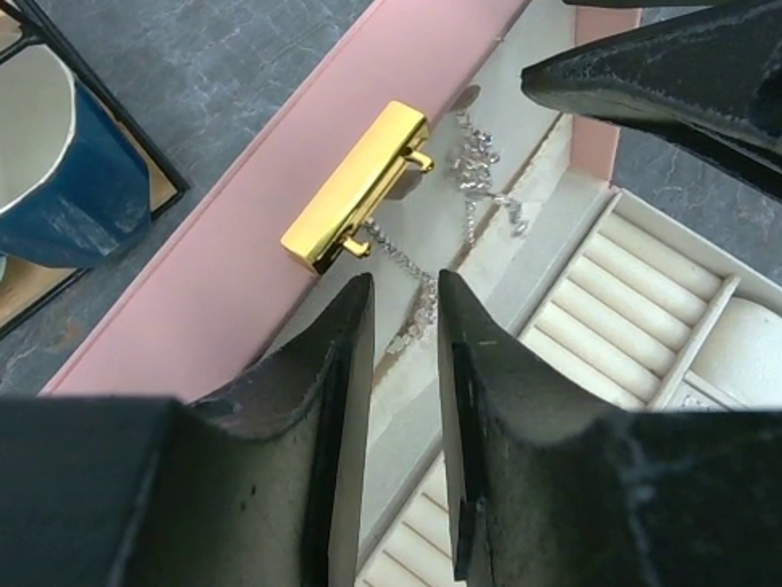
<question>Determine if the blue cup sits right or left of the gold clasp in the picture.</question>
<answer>Left.</answer>
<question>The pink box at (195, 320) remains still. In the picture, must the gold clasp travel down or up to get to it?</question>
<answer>Down.</answer>
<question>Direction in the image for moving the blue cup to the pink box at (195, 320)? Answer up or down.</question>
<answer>Down.</answer>
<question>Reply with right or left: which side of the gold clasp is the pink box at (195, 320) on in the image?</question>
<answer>Left.</answer>
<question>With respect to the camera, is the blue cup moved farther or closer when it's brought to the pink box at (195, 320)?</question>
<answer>Closer.</answer>
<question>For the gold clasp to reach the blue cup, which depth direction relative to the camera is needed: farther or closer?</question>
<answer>Farther.</answer>
